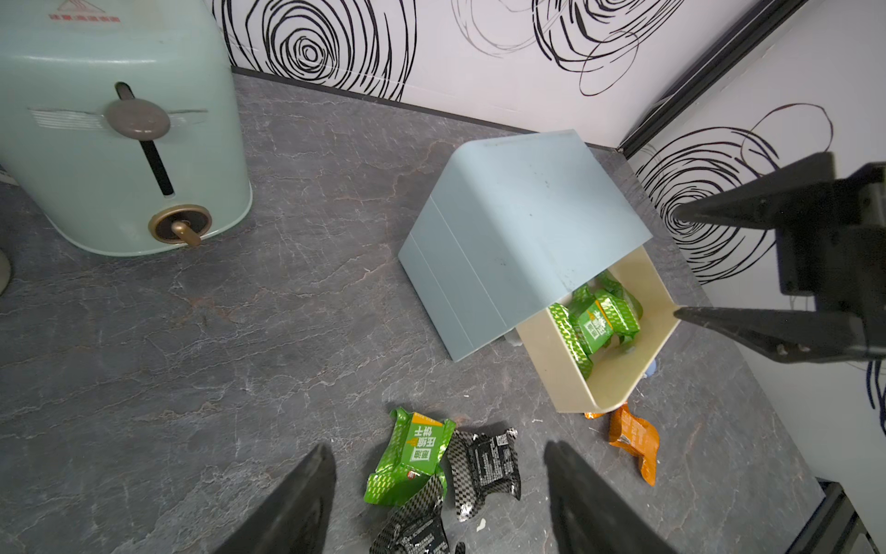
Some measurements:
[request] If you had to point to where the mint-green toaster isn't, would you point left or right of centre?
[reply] right
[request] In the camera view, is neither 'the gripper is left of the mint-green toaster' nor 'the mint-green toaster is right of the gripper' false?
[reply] no
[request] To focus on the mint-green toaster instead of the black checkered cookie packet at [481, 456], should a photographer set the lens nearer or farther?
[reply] nearer
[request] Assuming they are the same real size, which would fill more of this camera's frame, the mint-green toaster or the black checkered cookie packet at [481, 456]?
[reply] the mint-green toaster
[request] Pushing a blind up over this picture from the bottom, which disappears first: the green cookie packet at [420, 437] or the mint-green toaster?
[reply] the green cookie packet
